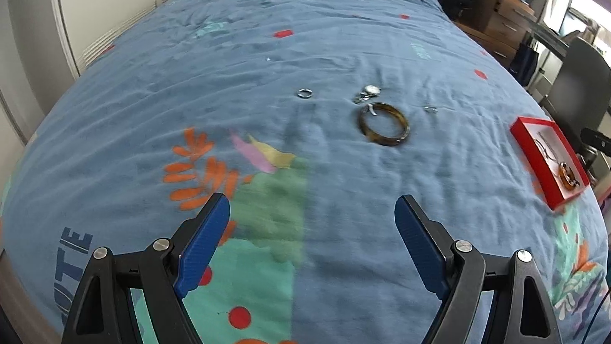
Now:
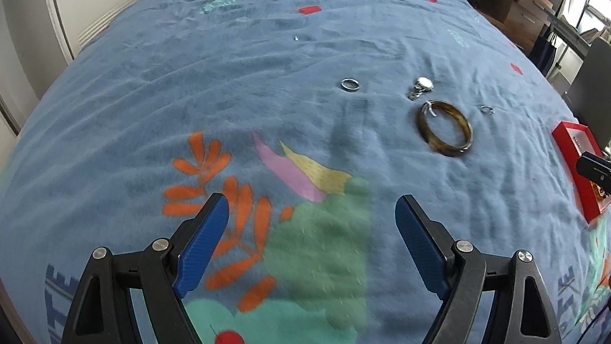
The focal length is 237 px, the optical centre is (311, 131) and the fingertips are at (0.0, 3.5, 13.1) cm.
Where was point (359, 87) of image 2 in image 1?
[312, 95]
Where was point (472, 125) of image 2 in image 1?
[411, 121]
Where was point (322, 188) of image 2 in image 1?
[275, 164]
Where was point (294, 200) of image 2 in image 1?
[254, 171]
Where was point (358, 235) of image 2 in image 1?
[297, 196]
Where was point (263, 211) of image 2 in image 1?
[232, 178]
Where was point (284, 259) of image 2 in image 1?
[243, 209]
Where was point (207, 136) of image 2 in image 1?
[197, 131]
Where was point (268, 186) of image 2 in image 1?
[237, 162]
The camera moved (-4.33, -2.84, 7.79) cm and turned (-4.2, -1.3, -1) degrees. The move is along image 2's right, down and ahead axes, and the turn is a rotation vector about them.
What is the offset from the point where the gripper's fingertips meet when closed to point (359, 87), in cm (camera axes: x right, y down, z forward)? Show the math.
Same point in image 1: (312, 95)
Lens distortion: small
Corrected for the turn = (312, 95) rotated by (4.2, 1.3, 1) degrees = (318, 77)
Parallax in x = 318 - 359 = -41 px
Pixels from centre = 318 - 311 = 7 px
Depth = (focal length * move right - pixels from centre * move ahead) / parallax = (237 * (-4.33) - 7 * 7.79) / (-41) = (-1026.21 - 54.53) / (-41) = -1080.74 / (-41) = 26.4 cm
Right of the camera ≈ 5.5 cm
Down from the camera ≈ -5.1 cm
From the fingertips = (right, down, depth) - fingertips = (5.5, -5.1, 26.4) - (0.0, 3.5, 13.1) = (5.5, -8.6, 13.3) cm
Between the fingers? no
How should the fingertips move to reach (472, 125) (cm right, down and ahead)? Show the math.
Same point in image 1: (411, 121)
Lens distortion: too large to triangulate
Depth by eye ≈ 24.7 cm
Right of the camera ≈ 20.2 cm
Down from the camera ≈ -0.9 cm
From the fingertips = (right, down, depth) - fingertips = (20.2, -0.9, 24.7) - (0.0, 3.5, 13.1) = (20.2, -4.4, 11.6) cm
Between the fingers? no
